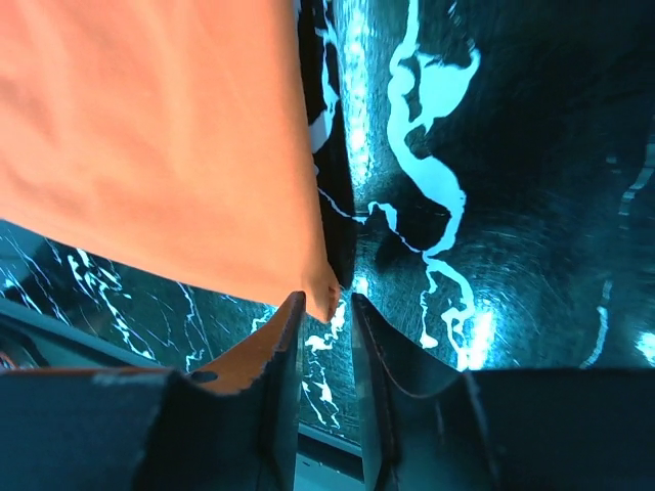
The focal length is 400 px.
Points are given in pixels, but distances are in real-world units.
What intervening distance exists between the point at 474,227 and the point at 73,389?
4.54 inches

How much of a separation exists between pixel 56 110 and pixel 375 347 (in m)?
0.163

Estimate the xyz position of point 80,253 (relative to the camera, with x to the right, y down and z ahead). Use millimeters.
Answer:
(-155, 2, 245)

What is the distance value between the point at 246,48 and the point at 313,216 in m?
0.056

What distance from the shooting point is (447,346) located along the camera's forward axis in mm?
159

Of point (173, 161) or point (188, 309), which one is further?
point (188, 309)

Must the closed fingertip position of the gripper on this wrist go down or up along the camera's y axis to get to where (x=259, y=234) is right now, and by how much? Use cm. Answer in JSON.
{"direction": "up", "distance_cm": 2.5}

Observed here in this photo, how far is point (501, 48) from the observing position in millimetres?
96

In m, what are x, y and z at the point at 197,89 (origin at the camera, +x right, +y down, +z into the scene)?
(-0.044, -0.053, 0.131)

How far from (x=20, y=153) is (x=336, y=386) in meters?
0.186

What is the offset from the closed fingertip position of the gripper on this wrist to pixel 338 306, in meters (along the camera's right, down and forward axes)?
(0.005, 0.005, 0.024)

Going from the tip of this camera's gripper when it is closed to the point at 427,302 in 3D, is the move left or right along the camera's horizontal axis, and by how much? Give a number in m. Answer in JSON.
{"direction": "right", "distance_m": 0.038}

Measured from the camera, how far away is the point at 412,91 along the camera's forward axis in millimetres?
111

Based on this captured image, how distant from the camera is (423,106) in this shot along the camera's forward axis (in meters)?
0.112

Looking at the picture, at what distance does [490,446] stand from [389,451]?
0.138 ft

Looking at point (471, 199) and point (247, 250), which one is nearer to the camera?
point (471, 199)

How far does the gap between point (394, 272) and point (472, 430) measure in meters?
0.112

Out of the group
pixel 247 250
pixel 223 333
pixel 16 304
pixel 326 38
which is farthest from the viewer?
pixel 16 304

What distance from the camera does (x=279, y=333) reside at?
103 mm

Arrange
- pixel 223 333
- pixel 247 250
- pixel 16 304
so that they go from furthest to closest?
pixel 16 304 → pixel 223 333 → pixel 247 250

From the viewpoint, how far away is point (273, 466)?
83mm

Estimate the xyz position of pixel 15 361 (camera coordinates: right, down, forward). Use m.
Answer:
(-0.350, 0.124, 0.439)

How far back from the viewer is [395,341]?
9.7 cm

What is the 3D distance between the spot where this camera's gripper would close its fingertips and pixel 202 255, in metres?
0.059

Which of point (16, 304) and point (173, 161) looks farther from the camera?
point (16, 304)

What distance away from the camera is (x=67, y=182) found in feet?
0.582

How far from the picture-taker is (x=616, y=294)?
11.8 centimetres
